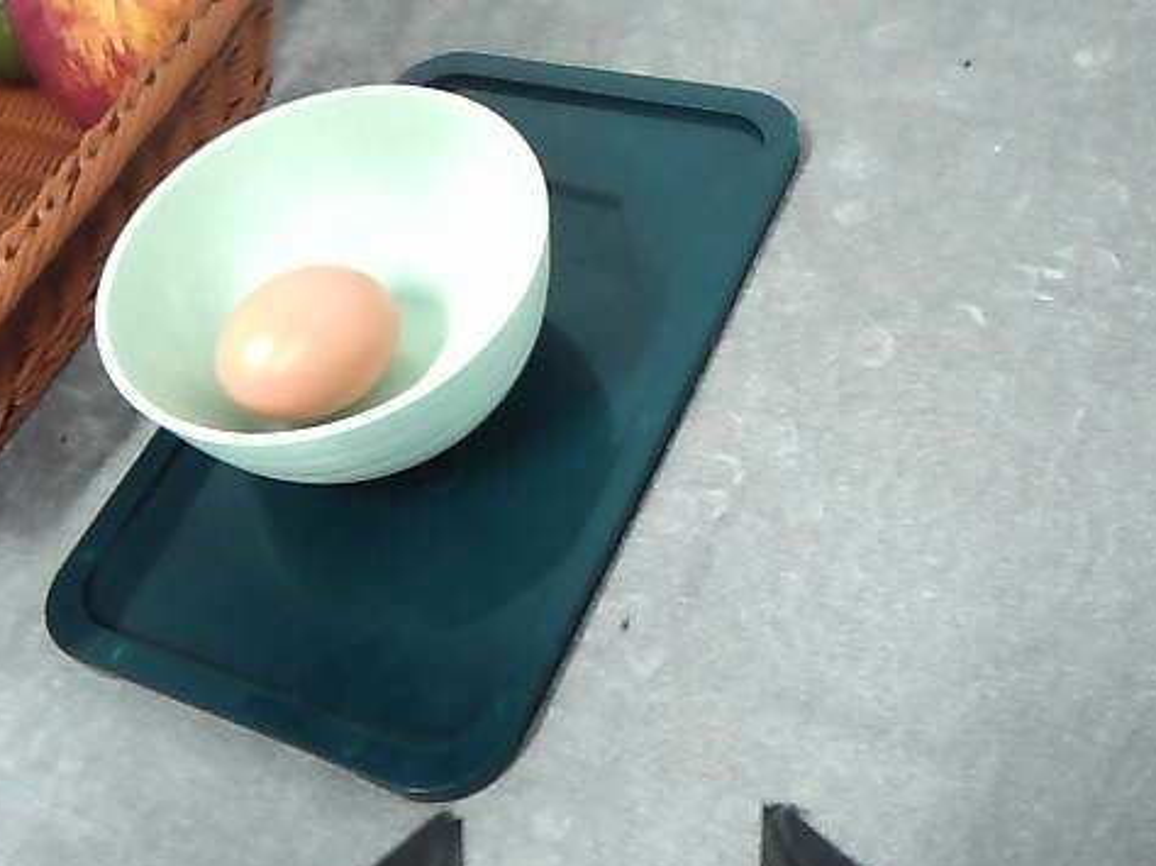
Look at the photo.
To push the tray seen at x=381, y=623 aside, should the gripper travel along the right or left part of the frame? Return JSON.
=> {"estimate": "left"}
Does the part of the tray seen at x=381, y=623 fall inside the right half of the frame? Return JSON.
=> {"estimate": "no"}
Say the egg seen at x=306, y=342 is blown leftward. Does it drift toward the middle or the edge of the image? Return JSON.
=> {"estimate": "the edge"}
